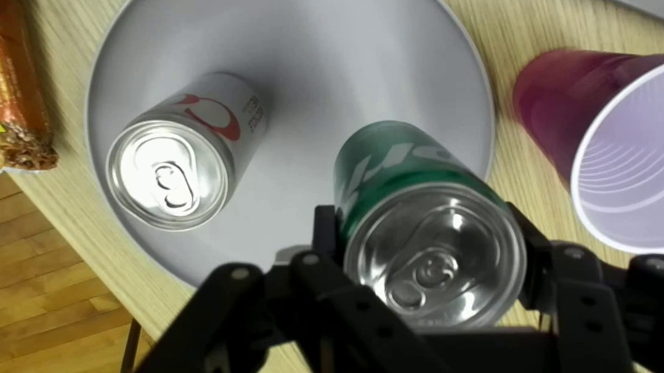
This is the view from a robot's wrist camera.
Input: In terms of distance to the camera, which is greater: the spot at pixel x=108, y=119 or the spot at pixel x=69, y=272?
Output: the spot at pixel x=69, y=272
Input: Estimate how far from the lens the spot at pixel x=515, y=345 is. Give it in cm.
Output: 9 cm
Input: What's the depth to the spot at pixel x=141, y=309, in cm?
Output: 37 cm
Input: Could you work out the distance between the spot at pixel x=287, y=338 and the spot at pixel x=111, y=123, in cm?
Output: 23 cm
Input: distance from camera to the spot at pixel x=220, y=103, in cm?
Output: 23 cm
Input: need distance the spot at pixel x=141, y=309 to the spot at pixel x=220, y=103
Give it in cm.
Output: 22 cm
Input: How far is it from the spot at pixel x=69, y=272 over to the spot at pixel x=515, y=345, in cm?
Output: 144 cm
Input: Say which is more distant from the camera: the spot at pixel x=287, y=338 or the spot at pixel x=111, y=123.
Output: the spot at pixel x=111, y=123
